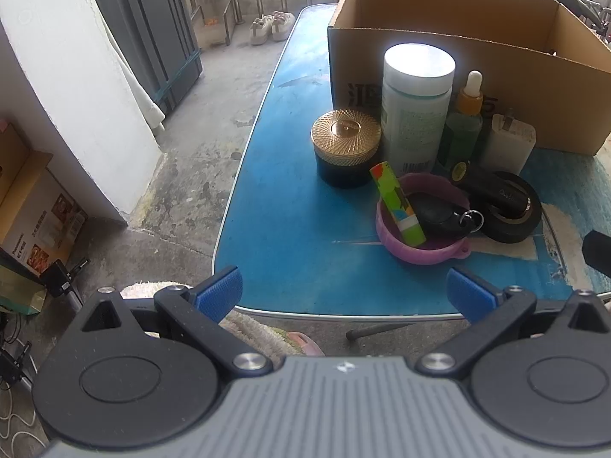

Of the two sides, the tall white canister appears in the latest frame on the right.
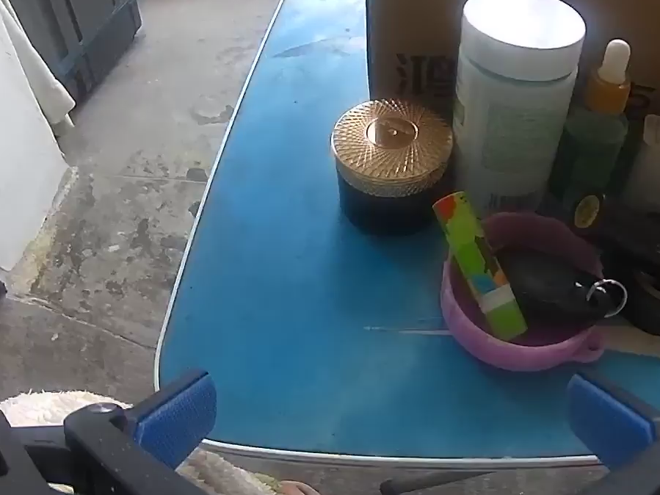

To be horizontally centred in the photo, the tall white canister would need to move left.
